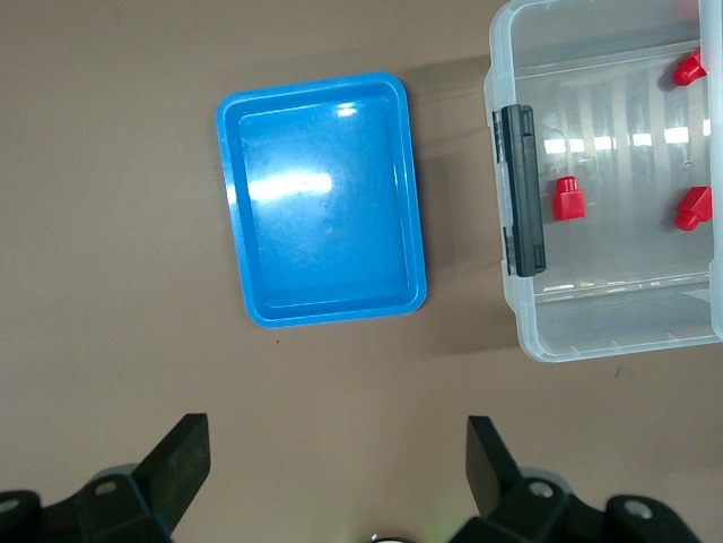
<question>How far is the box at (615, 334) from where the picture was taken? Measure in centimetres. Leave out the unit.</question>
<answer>52.4</answer>
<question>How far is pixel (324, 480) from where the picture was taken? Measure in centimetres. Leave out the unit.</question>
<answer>71.0</answer>
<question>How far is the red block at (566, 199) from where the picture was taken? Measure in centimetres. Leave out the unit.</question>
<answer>58.7</answer>
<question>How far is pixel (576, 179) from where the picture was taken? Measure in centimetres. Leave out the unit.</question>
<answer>61.8</answer>
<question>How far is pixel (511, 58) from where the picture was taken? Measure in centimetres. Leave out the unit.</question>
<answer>44.6</answer>
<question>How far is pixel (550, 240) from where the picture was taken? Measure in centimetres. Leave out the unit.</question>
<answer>63.3</answer>
